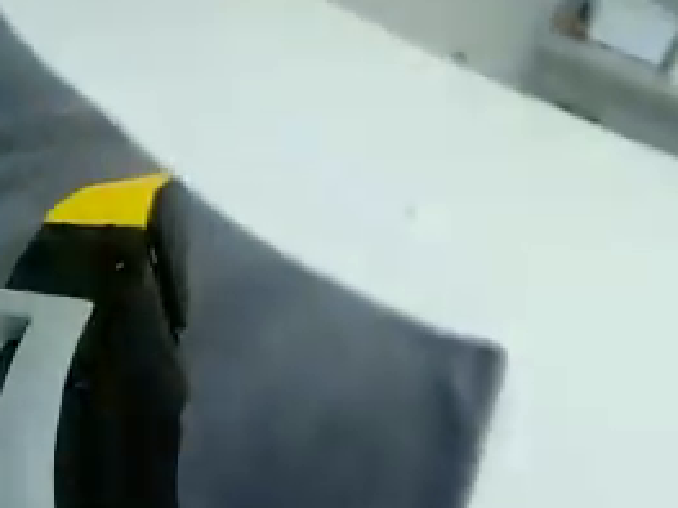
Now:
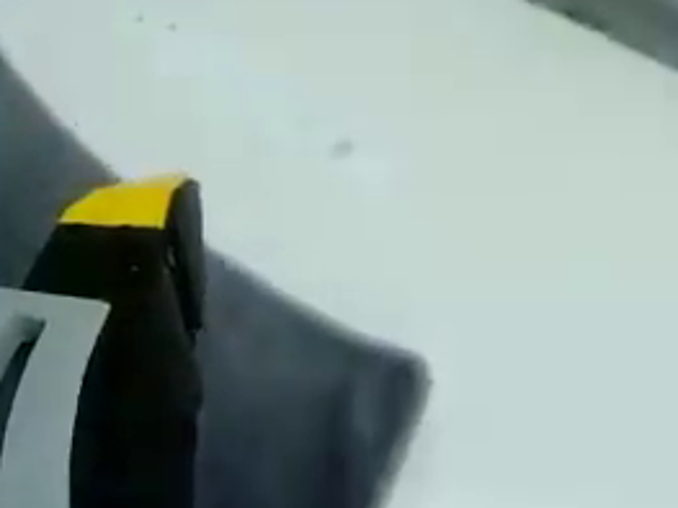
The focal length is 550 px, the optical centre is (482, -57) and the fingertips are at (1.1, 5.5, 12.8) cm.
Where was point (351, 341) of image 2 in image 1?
[445, 338]
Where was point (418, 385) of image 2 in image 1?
[500, 360]
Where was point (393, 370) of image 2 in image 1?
[479, 352]
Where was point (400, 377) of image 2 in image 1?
[485, 358]
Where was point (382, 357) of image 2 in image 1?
[470, 344]
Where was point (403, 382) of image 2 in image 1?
[488, 363]
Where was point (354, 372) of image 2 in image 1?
[449, 358]
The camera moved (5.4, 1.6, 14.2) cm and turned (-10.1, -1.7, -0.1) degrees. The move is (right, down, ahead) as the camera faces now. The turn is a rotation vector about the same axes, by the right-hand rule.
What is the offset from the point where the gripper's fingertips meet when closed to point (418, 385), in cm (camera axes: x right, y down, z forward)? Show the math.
Same point in image 1: (500, 360)
Lens distortion: significant, but it mostly cancels in the depth
Without the rotation = (500, 360) rotated by (10.1, 1.7, 0.1) degrees = (513, 225)
Shift in y = 225 - 385 = -160 px
Pixels from centre = 225 - (-57) = 282 px
Depth = (focal length * move down - pixels from centre * move ahead) / shift = (550 * 1.6 - 282 * 14.2) / (-160) = (880 - 4004.4) / (-160) = -3124.4 / (-160) = 19.5 cm
Right of the camera: about -3.0 cm
Down from the camera: about 20.8 cm
Offset = (right, down, depth) - fingertips = (-3.0, 20.8, 19.5) - (1.1, 5.5, 12.8) = (-4.1, 15.3, 6.7) cm
If I closed now, would that point be between the fingertips? no
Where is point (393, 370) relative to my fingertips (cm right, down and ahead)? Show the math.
Same point in image 1: (479, 352)
Lens distortion: significant, but it mostly cancels in the depth
Without the rotation = (479, 352) rotated by (10.1, 1.7, 0.1) degrees = (494, 218)
Shift in y = 218 - 370 = -152 px
Pixels from centre = 218 - (-57) = 275 px
Depth = (focal length * move down - pixels from centre * move ahead) / shift = (550 * 1.6 - 275 * 14.2) / (-152) = (880 - 3905) / (-152) = -3025 / (-152) = 19.9 cm
Right of the camera: about -4.2 cm
Down from the camera: about 20.2 cm
Offset = (right, down, depth) - fingertips = (-4.2, 20.2, 19.9) - (1.1, 5.5, 12.8) = (-5.3, 14.7, 7.1) cm
If I closed now, would that point be between the fingertips? no
